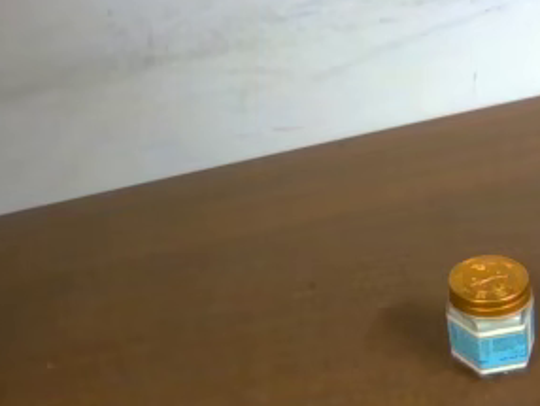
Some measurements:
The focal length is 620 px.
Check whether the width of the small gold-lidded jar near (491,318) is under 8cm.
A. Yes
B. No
A
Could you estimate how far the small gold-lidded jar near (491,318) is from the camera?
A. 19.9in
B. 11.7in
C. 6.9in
B
